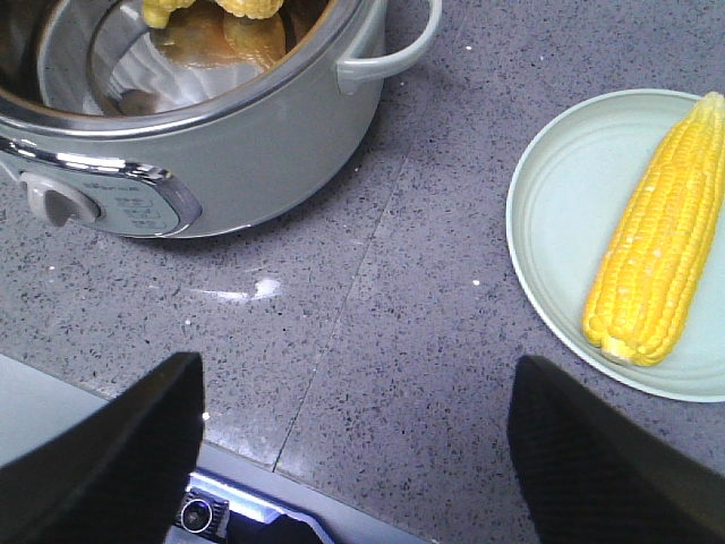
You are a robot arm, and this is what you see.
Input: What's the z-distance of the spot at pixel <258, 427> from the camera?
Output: 33 centimeters, roughly.
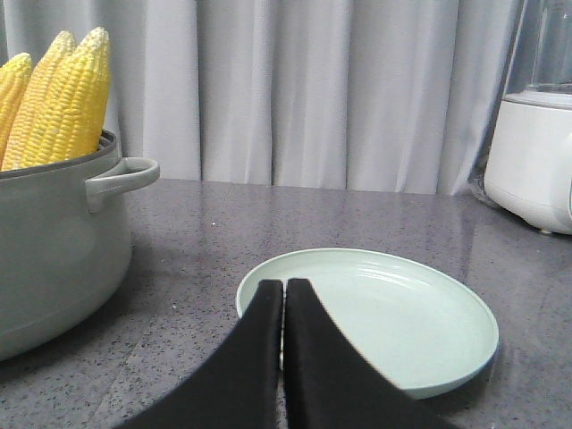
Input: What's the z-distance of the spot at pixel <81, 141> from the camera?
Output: 34 centimeters, roughly.
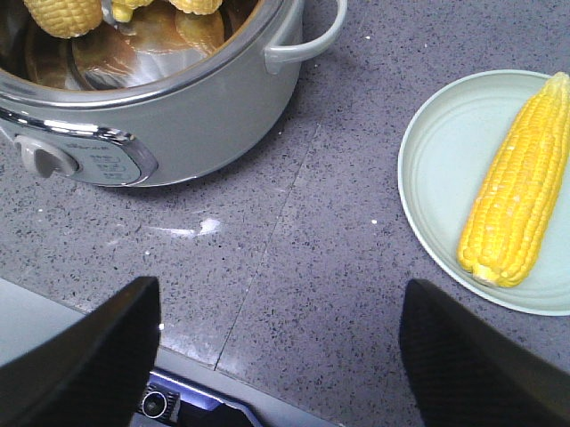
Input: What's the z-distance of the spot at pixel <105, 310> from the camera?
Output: 9 centimeters, roughly.
